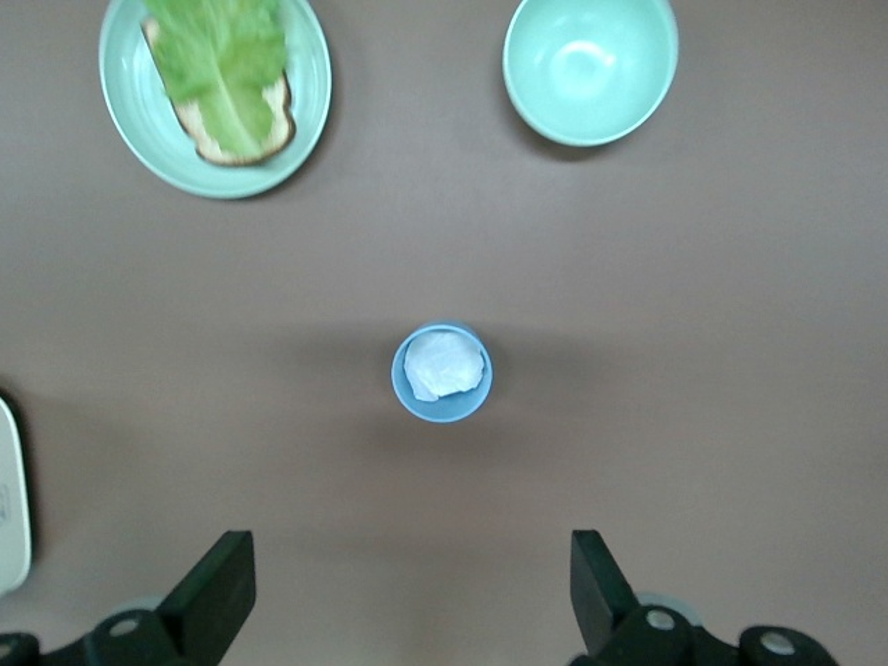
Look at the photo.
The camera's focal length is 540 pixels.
Is the width of the white-filled blue cup above 2 inches? Yes.
Report the depth value at the white-filled blue cup. A rough figure will do. Somewhere near 19 inches.
